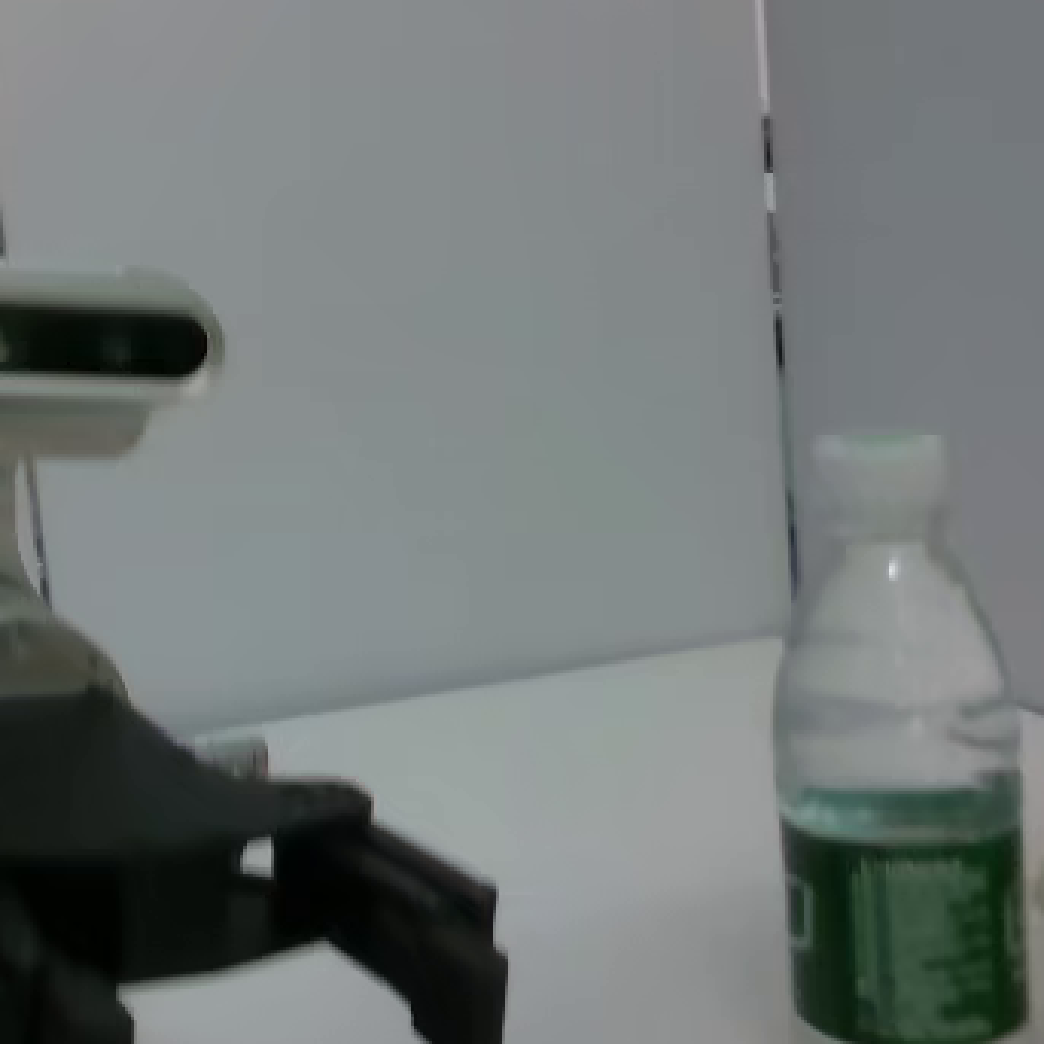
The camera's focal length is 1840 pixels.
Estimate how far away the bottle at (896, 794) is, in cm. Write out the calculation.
Physical span ≈ 5.6 cm
Edges: (781, 798), (1018, 790)
Span in pixels = sqrt((1018 - 781)^2 + (798 - 790)^2) = 237 px
Distance = focal length * physical span / span in pixels = 1840 * 5.6 / 237 = 43.5 cm
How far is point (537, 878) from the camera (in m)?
0.68
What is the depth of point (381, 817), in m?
0.76
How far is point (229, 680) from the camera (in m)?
0.92
